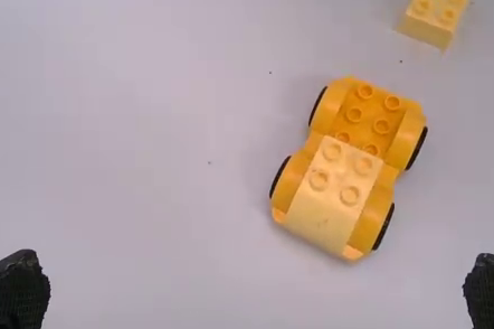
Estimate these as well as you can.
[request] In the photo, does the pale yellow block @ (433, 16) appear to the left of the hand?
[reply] No.
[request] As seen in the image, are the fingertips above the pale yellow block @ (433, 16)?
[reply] No.
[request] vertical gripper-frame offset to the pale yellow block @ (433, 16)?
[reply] Up 0.011 m.
